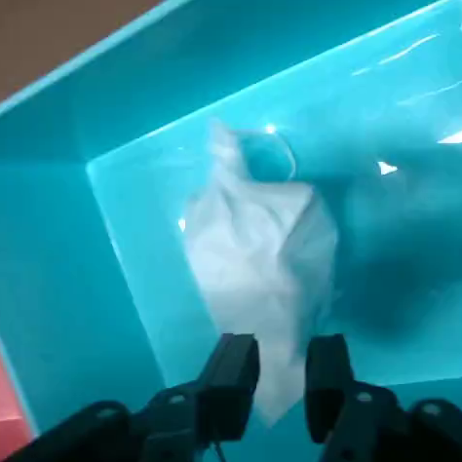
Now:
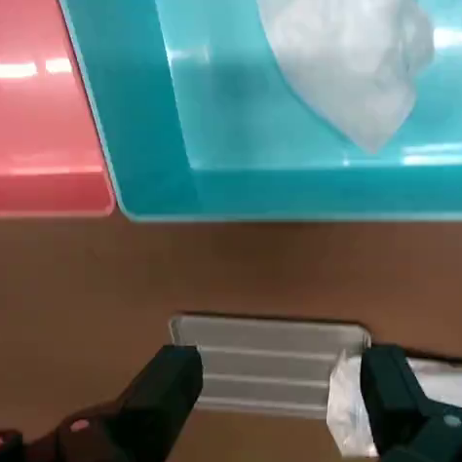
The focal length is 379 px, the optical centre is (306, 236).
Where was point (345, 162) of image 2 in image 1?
hidden
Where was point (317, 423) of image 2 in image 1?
out of view
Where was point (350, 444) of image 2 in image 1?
out of view
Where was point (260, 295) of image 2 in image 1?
out of view
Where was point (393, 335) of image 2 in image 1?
out of view
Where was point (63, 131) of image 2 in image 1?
hidden
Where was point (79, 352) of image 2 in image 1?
out of view
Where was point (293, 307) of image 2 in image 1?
out of view
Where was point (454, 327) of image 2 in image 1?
out of view
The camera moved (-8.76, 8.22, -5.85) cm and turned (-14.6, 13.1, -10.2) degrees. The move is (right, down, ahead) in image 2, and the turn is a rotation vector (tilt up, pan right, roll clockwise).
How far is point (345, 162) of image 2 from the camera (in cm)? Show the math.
Same point in image 1: hidden, so can't triangulate
Estimated depth ≈ 33.9 cm
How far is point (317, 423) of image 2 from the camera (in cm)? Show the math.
Same point in image 1: out of view, so can't triangulate
Estimated depth ≈ 47.1 cm
